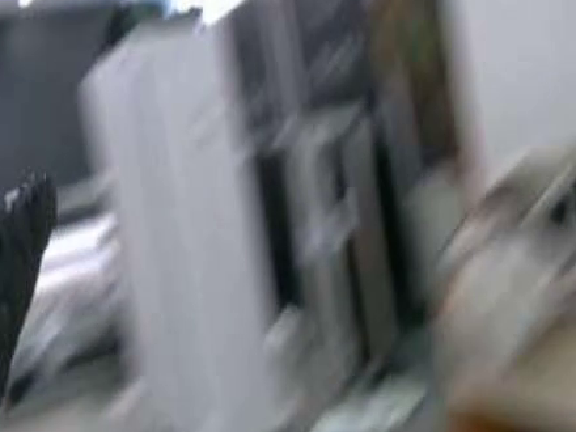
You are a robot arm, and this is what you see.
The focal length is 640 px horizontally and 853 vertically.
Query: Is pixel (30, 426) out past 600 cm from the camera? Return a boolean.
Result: false
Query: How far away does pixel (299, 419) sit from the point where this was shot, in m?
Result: 2.393 m from the camera.
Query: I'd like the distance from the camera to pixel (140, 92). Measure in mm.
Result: 1929 mm from the camera.
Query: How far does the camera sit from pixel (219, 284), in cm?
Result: Around 200.8 cm.
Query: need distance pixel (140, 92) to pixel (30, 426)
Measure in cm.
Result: My estimate is 199.9 cm.
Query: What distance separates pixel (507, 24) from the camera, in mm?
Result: 1621 mm.
